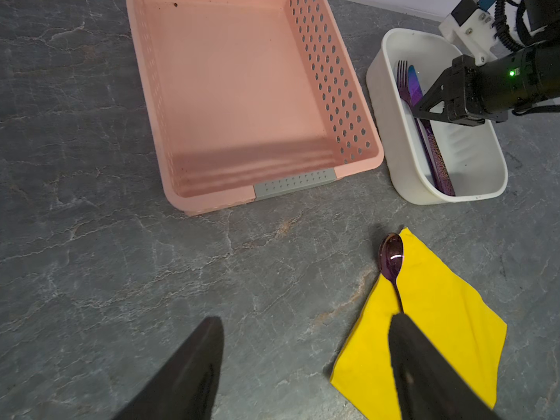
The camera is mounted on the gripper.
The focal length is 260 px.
Check the distance from my fingertips to the spoon. In cm, please. Number only. Answer: 24.9
Please estimate the fingertips' distance from the pink perforated basket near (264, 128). In cm, please. Number only. Answer: 26.7
